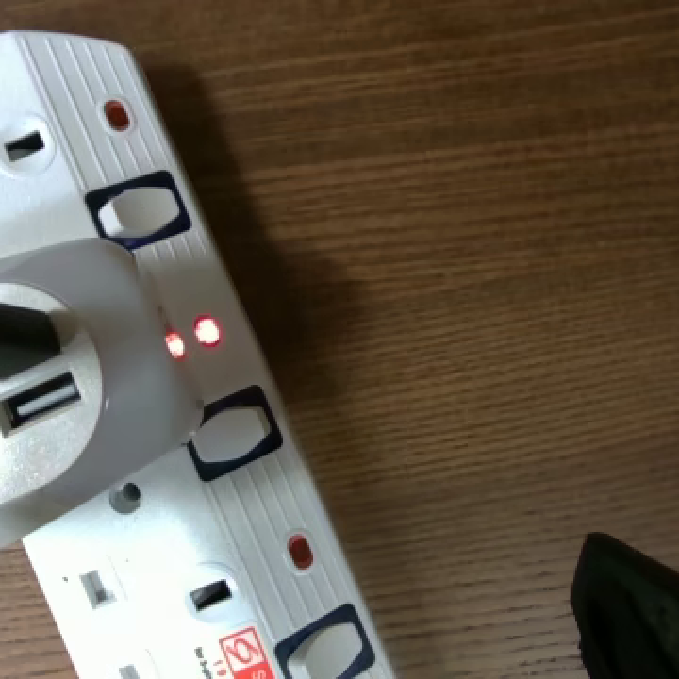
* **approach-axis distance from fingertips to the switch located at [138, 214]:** 65 mm
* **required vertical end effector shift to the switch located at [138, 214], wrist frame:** Up by 39 mm
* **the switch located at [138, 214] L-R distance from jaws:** Left by 32 mm
